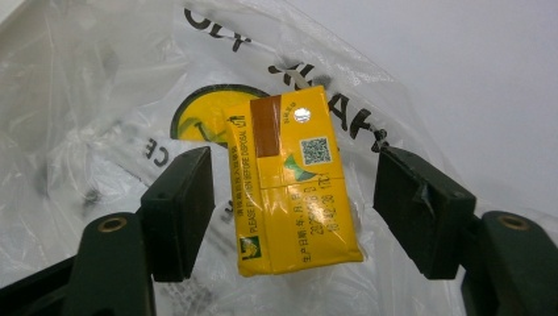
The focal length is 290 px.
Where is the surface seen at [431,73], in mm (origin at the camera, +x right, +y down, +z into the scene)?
(117, -65, 219)

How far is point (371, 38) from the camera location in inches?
9.24

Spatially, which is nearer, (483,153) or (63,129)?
(483,153)

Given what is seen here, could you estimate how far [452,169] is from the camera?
0.19 m

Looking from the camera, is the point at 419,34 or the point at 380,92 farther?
the point at 419,34

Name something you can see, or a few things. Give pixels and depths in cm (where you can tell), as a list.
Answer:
- clear plastic bag [84,132]
- yellow drink carton [290,184]: 9.6 cm

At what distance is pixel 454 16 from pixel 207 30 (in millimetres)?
204

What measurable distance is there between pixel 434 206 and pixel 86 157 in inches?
9.59

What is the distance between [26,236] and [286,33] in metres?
0.21

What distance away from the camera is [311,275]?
183mm

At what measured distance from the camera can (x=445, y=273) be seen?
7.4 cm

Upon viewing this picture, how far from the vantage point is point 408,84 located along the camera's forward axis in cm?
21.8

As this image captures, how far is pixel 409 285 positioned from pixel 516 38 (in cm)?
20.4

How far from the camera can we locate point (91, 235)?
63mm

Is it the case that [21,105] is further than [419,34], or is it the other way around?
[419,34]

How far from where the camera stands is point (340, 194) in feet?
0.31

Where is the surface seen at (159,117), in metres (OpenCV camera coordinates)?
(-0.096, -0.032, 0.230)

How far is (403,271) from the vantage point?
0.17 m
